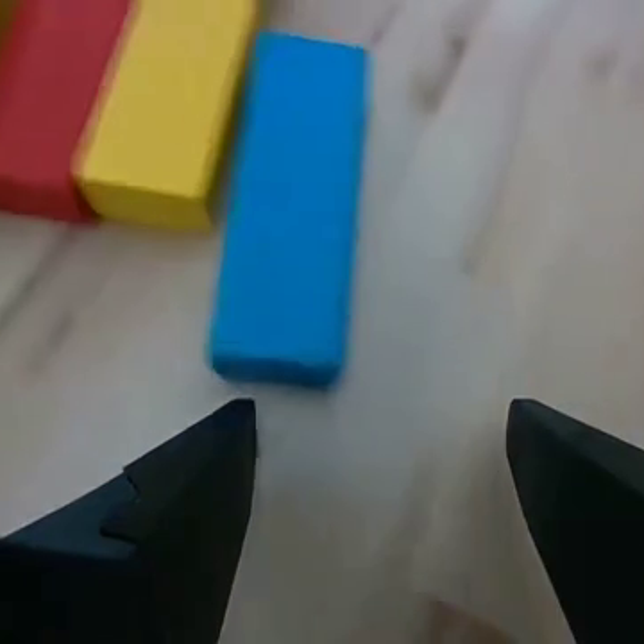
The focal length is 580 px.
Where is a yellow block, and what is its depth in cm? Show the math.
Pixel: (170, 110)
Endpoints: (103, 91), (232, 122)
Span in the image = √((232 - 103)² + (122 - 91)²) = 133 px
Real span ≈ 2.6 cm
Distance from the camera = focal length · real span / span in the image = 580 · 2.6 / 133 = 11.3 cm
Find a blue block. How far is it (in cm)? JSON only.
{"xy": [285, 208], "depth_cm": 11.0}
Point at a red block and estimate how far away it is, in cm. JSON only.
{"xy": [42, 104], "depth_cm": 11.3}
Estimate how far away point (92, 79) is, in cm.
11.6
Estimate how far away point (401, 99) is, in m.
0.141
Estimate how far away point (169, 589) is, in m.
0.065
